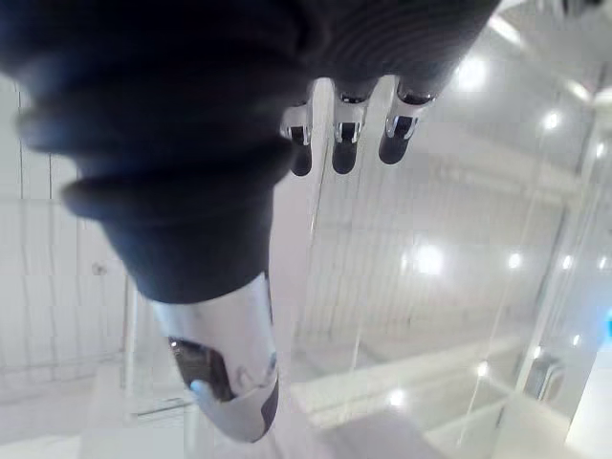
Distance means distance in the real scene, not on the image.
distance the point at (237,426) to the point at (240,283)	6 cm
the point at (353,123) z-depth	14 cm
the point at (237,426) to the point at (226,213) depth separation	4 cm
